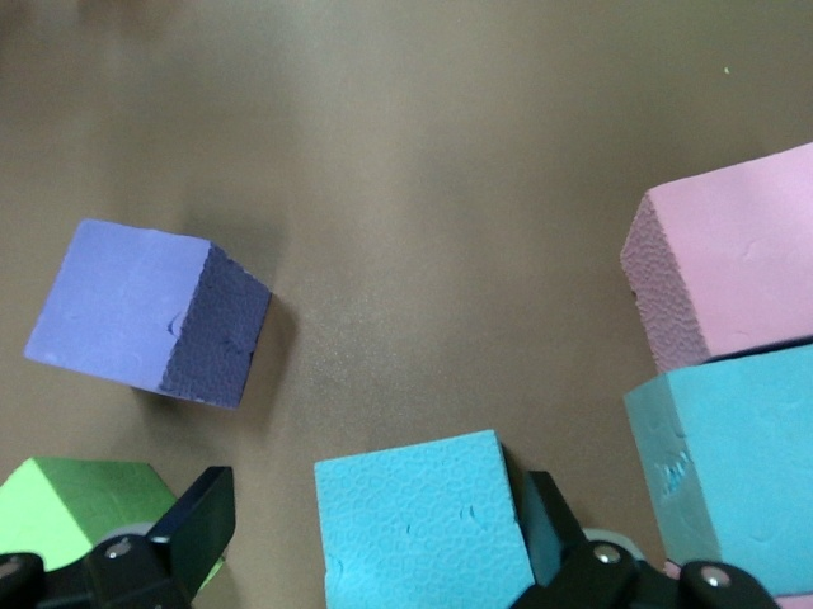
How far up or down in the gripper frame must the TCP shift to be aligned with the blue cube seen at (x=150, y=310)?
up by 6.1cm
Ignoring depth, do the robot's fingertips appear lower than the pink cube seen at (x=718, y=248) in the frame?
yes
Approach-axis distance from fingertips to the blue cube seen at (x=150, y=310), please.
1.9cm
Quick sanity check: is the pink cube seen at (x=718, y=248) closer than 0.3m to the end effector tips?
yes
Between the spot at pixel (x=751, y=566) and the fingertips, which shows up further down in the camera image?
the spot at pixel (x=751, y=566)
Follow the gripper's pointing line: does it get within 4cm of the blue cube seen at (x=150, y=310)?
no
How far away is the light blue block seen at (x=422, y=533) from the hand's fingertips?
2.8cm
